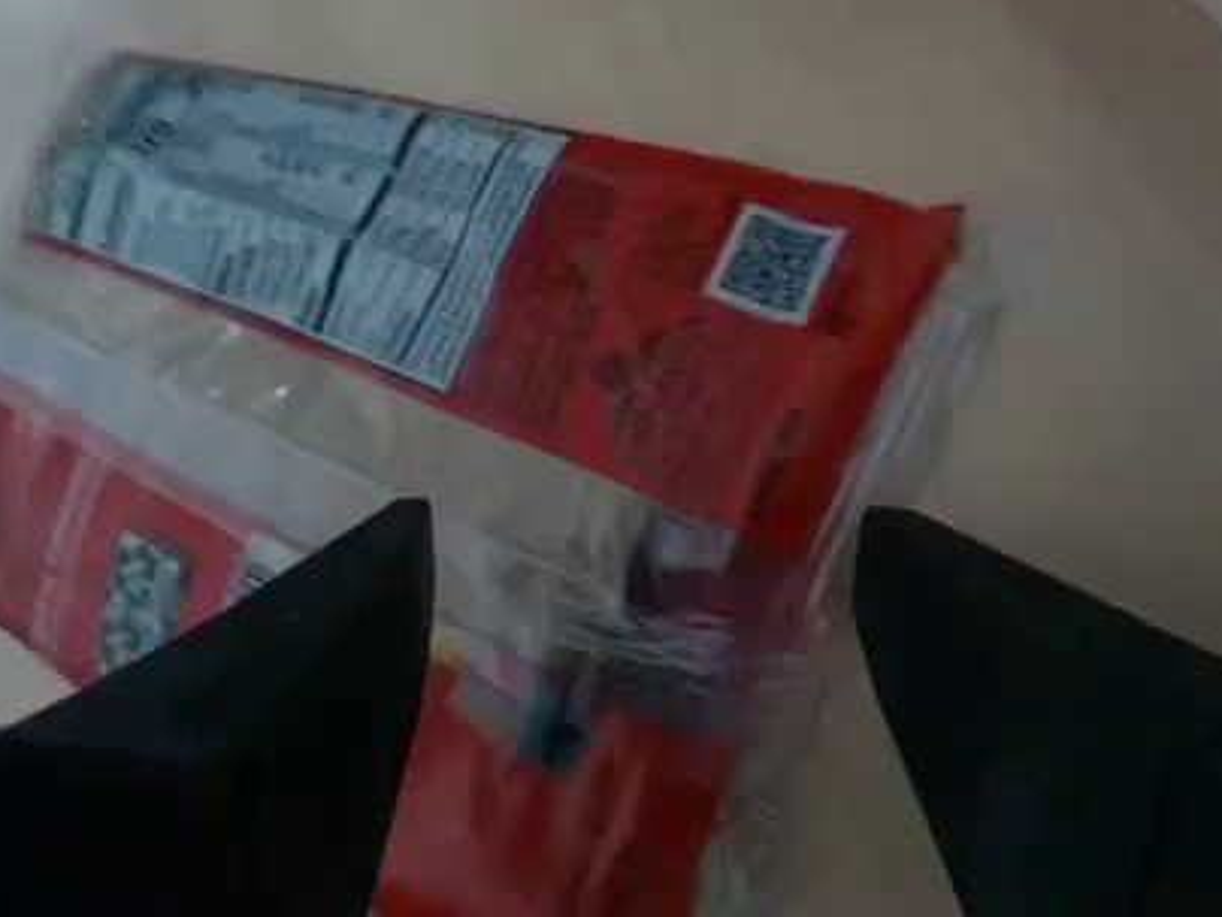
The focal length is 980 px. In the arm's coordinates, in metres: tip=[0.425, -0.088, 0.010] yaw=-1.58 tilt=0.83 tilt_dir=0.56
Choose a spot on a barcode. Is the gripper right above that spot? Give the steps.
Barcode: pixel (769, 270)
Going straight down, the gripper lands at: (662, 554)
Gap right in the image ≈ 0.017 m
Gap up in the image ≈ 0.029 m
Image right, in the arm's axes = (cos(yaw), sin(yaw)) = (cos(-1.58), sin(-1.58)) = (-0.009, -1.000)
Image up, in the arm's axes = (-sin(yaw), cos(yaw)) = (1.000, -0.009)
Move = gap right · image right + gap up · image up = 0.017 · (-0.009, -1.000) + 0.029 · (1.000, -0.009) = (0.029, -0.017) m
Target = tip + move = (0.425, -0.088) + (0.029, -0.017) = (0.454, -0.105) m
Length of the move = √(0.029² + (-0.017)²) = 0.034 m
Lined up (within 0.02 m)? 0.034 ≥ 0.02, so no
